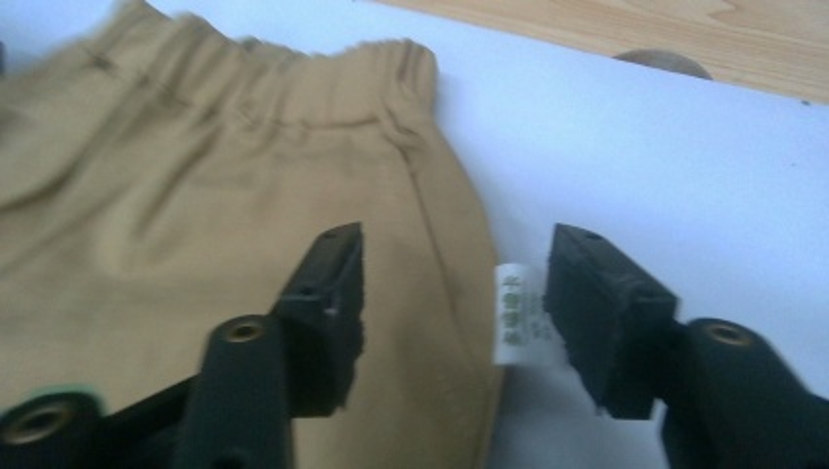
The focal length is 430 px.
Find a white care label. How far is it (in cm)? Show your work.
Pixel: (524, 342)
Edges: (523, 266), (523, 364)
Size in the image = 364 - 266 = 98 px
Real size ~ 2.3 cm
Depth = focal length * real size / size in the image = 430 * 2.3 / 98 = 10.1 cm
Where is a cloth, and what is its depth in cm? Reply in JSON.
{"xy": [200, 145], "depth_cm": 16.3}
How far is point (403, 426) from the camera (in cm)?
9.1
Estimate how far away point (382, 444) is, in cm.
9.0
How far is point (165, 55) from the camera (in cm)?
19.2
